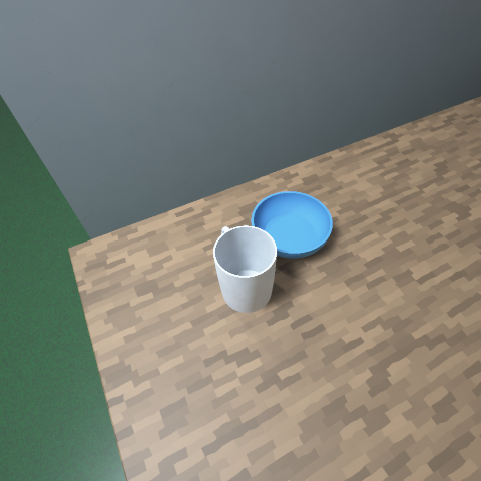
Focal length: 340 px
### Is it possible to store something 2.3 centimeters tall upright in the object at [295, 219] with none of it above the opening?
Yes

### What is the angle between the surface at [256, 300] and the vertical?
~3°

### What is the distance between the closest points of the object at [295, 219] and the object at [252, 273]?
~2.5 centimeters

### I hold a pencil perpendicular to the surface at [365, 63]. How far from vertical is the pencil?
~90°

